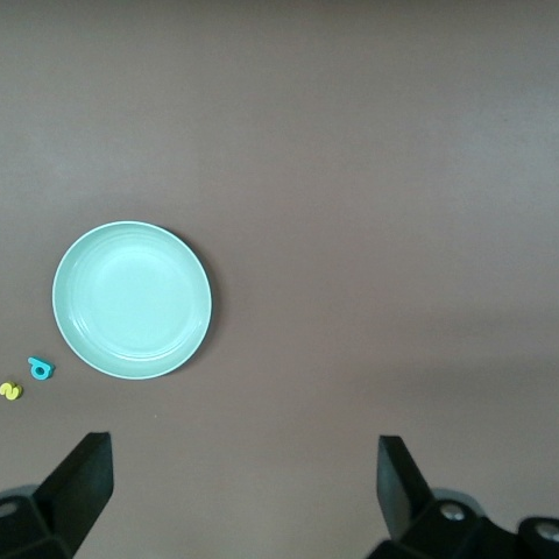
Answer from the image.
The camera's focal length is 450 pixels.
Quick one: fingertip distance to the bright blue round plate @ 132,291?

0.448 meters

